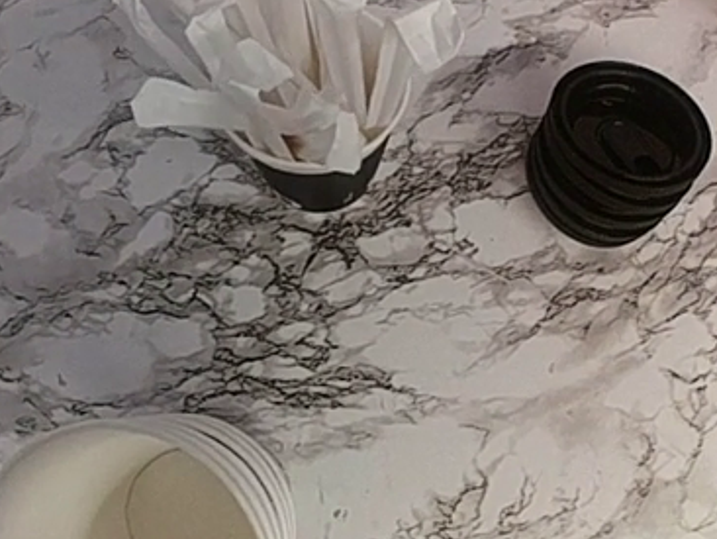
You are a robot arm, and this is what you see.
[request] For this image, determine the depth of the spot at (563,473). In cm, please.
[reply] 35.3 cm.
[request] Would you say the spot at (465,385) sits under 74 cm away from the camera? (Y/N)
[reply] Y.
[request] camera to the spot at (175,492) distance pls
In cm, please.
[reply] 26.4 cm.
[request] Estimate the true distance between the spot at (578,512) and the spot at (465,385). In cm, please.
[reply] 10.1 cm.
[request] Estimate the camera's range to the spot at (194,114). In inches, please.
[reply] 7.1 in.
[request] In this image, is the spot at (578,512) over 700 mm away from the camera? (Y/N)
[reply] N.
